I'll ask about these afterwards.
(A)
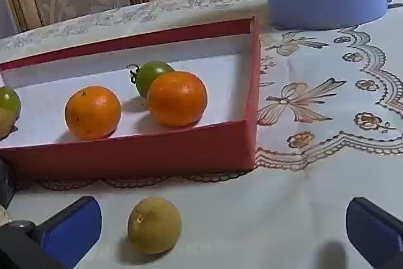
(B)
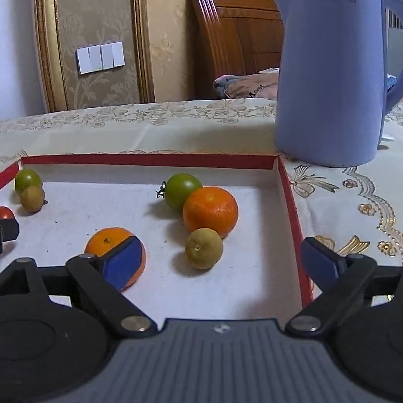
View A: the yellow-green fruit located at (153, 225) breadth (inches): 1.0
